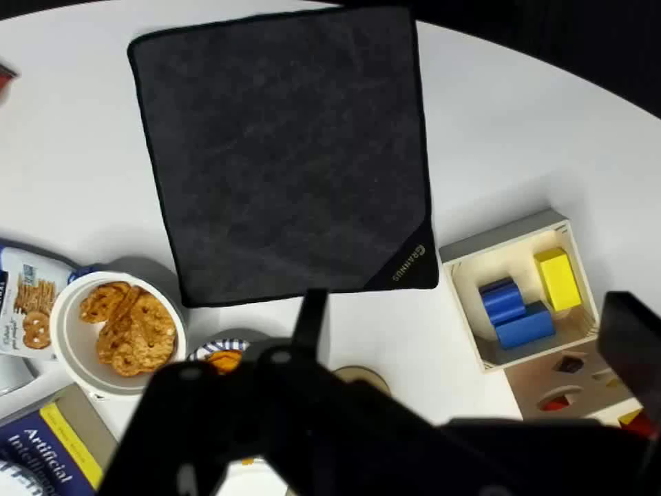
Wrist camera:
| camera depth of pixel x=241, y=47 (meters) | 0.546 |
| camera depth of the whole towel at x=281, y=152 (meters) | 0.567 |
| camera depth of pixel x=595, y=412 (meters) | 0.453 |
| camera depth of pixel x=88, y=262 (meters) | 0.637 |
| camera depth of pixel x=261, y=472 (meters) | 0.678 |
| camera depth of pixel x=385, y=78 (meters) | 0.531 |
